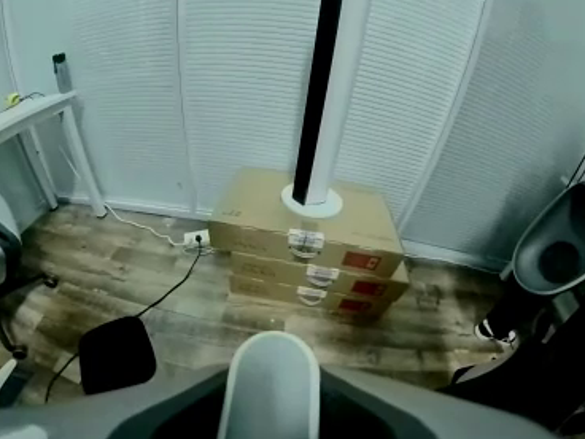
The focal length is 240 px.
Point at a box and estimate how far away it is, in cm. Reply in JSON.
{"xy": [360, 240], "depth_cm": 81.1}
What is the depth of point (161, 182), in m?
1.260
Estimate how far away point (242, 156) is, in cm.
111.1
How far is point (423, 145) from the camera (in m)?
0.951
